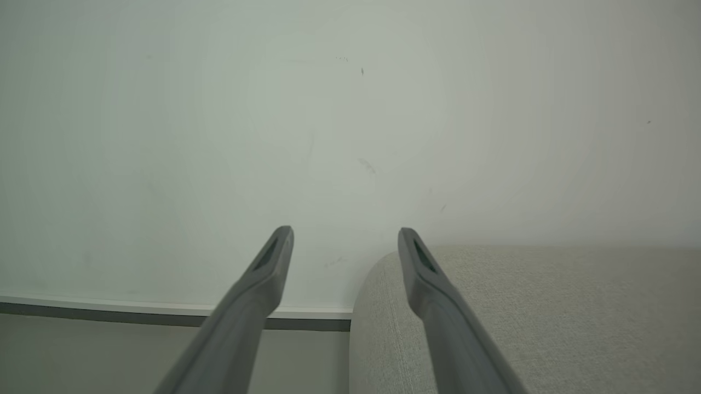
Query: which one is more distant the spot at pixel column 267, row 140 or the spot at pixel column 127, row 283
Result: spot at pixel column 127, row 283
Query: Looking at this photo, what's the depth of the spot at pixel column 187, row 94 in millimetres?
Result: 453
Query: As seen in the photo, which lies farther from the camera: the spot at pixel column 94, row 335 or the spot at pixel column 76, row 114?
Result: spot at pixel column 94, row 335
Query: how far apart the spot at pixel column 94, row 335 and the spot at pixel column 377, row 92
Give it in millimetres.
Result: 856
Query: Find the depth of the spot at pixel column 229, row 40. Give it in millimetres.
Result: 421
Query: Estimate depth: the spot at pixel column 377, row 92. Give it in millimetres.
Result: 456
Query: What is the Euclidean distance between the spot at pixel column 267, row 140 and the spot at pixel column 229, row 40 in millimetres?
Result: 166
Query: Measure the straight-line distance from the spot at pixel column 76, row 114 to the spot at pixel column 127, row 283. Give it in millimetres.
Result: 383
